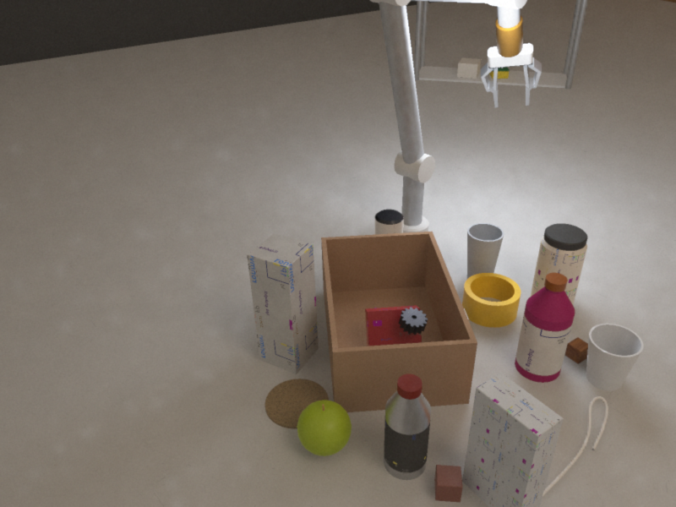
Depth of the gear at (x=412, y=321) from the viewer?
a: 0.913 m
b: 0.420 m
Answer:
a: 0.913 m
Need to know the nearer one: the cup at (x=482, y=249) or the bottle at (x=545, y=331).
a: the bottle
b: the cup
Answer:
a: the bottle
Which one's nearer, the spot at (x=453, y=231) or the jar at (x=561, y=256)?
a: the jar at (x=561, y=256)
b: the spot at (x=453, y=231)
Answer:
a: the jar at (x=561, y=256)
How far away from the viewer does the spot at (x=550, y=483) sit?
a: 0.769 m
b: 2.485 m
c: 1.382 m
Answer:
a: 0.769 m
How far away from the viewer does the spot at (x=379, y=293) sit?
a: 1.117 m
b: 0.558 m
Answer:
a: 1.117 m
